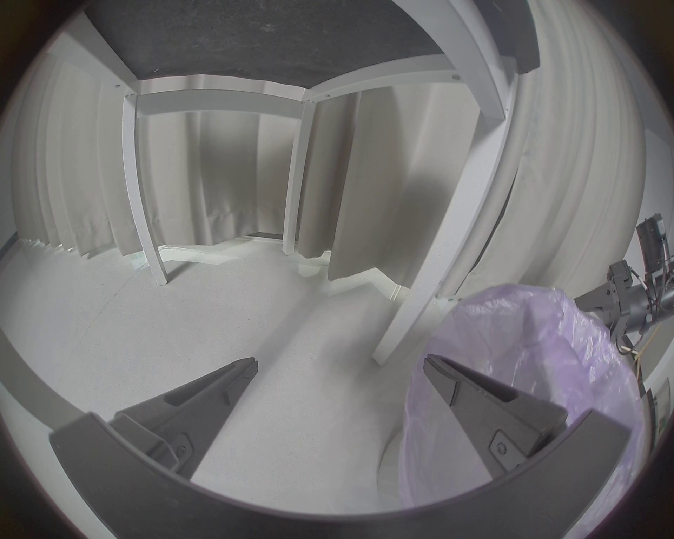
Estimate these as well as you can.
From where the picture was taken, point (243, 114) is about 31 centimetres away.
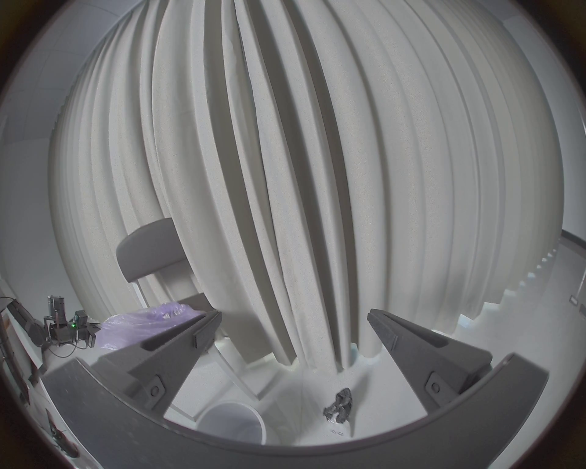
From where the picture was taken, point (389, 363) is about 52 centimetres away.
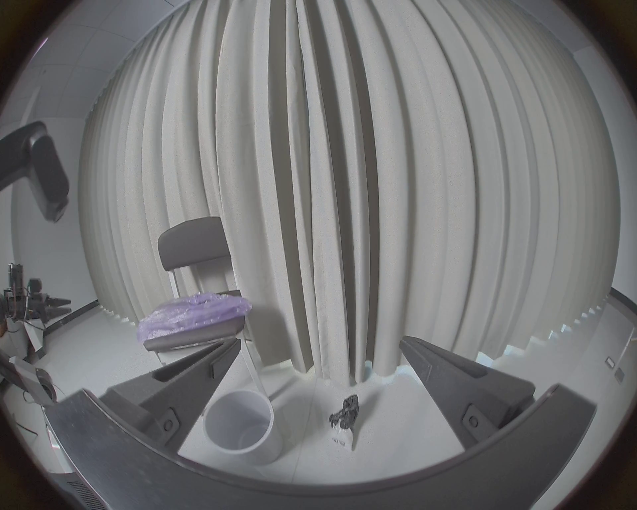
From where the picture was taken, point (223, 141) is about 52 centimetres away.
